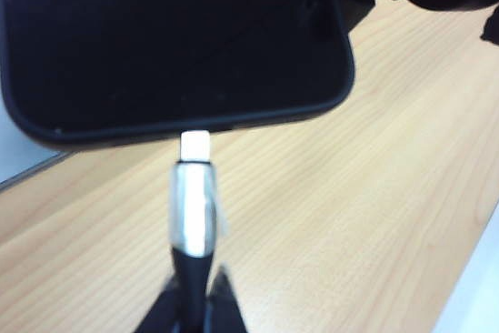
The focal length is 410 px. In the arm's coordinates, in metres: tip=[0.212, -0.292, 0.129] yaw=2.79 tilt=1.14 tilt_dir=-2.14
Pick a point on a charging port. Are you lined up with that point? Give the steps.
Charging port: pixel (196, 126)
Spot straight below the gripper: (111, 326)
Gap right in the image ≈ -0.012 m, after correcting for the viewing angle (in raw pixels, the point is right of the landing spot)
Gap up in the image ≈ 0.025 m
Image right, in the arm's axes = (cos(yaw), sin(yaw)) = (cos(2.79), sin(2.79)) = (-0.939, 0.344)
Image up, in the arm's axes = (-sin(yaw), cos(yaw)) = (-0.344, -0.939)
Move = gap right * image right + gap up * image up = -0.012 * (-0.939, 0.344) + 0.025 * (-0.344, -0.939) = (0.003, -0.028) m
Goal = tip + move = (0.212, -0.292) + (0.003, -0.028) = (0.215, -0.320) m
Length of the move = sqrt(0.003^2 + (-0.028)^2) = 0.028 m
Lined up (within 0.02 m)? 0.028 >= 0.02, so no
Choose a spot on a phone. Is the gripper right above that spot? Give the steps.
Phone: pixel (169, 9)
Spot straight below the gripper: (111, 326)
Gap right in the image ≈ -0.023 m, after correcting for the viewing angle (in raw pixels, the point is right of the landing spot)
Gap up in the image ≈ 0.049 m
Image right, in the arm's axes = (cos(yaw), sin(yaw)) = (cos(2.79), sin(2.79)) = (-0.939, 0.344)
Image up, in the arm's axes = (-sin(yaw), cos(yaw)) = (-0.344, -0.939)
Move = gap right * image right + gap up * image up = -0.023 * (-0.939, 0.344) + 0.049 * (-0.344, -0.939) = (0.005, -0.054) m
Goal = tip + move = (0.212, -0.292) + (0.005, -0.054) = (0.217, -0.346) m
Length of the move = sqrt(0.005^2 + (-0.054)^2) = 0.054 m
Lined up (within 0.02 m)? 0.054 >= 0.02, so no
